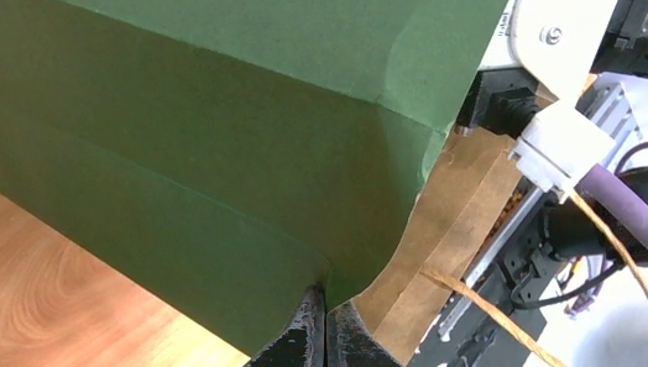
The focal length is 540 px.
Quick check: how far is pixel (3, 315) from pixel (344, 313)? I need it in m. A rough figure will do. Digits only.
0.23
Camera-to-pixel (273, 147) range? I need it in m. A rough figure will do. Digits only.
0.12
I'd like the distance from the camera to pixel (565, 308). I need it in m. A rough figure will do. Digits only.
0.59
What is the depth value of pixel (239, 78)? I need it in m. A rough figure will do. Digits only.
0.11
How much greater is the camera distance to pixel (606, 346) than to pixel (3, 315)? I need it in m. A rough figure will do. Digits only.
0.36
